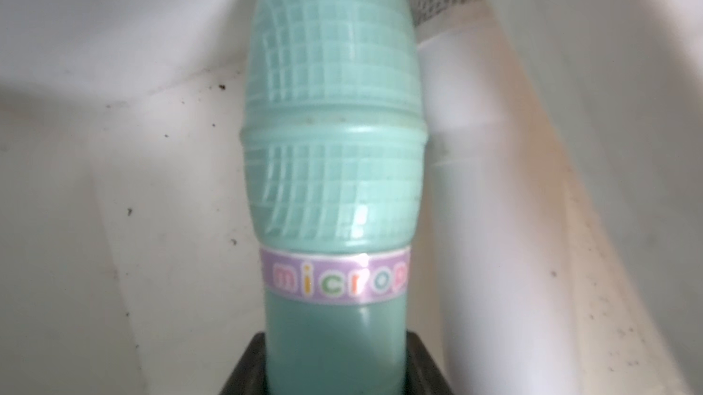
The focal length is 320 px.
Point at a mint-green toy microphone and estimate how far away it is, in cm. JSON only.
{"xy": [334, 134], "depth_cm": 6.8}
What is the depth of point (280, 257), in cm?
7.4
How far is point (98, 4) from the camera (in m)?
0.067
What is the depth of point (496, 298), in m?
0.084
